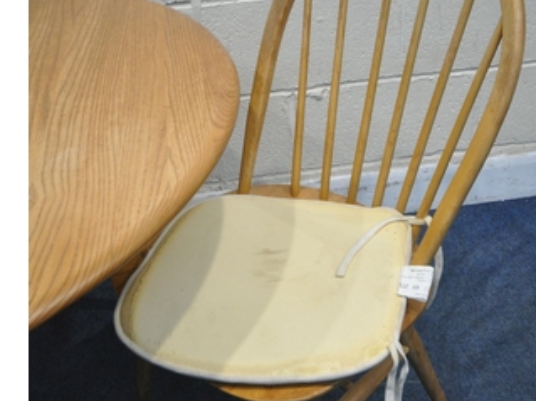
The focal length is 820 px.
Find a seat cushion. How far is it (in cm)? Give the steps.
Location: (268, 292)
Edge pixels: (116, 312), (399, 272)
Span in pixels = √((399 - 116)² + (312 - 272)²) = 286 px
True span ≈ 32.1 cm
Distance = focal length × true span / span in pixels = 820 × 32.1 / 286 = 92.0 cm
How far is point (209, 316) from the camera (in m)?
0.908
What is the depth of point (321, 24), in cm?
138.5
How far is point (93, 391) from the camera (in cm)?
133.3
